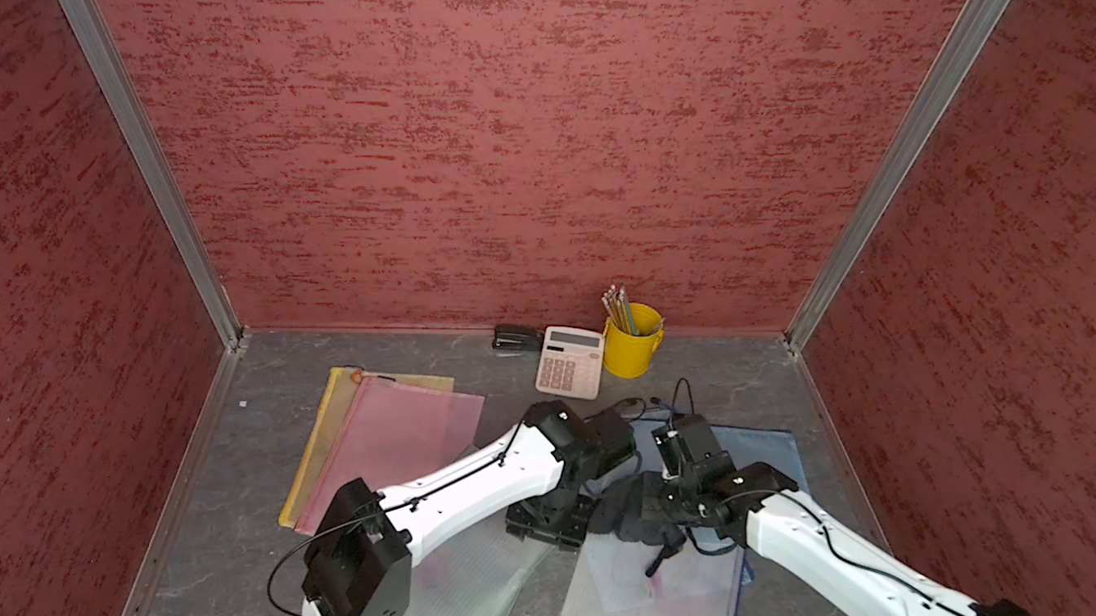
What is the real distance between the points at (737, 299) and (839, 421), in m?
0.303
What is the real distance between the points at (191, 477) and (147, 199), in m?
0.477
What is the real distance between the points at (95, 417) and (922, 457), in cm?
124.0
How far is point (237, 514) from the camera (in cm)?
97.1
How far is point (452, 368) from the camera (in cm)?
118.3
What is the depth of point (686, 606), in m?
0.881
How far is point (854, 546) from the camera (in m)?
0.514
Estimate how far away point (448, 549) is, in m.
0.914
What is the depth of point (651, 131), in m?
0.921
